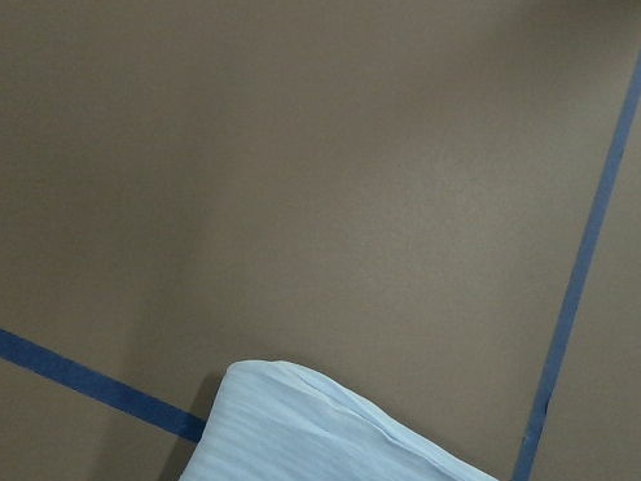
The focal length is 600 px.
Depth to point (444, 335), please.
0.299 metres
Looking at this photo, what's the depth of point (615, 353)?
0.335 metres
how much farther is point (512, 419) compared to point (137, 458)
0.066 metres
Quick one: depth of point (472, 202)?
0.319 metres
Depth of point (584, 348) minus depth of point (152, 199)?
0.068 metres
How far would I have to move to get from point (137, 458) to point (472, 202) in a straight line?
0.204 metres
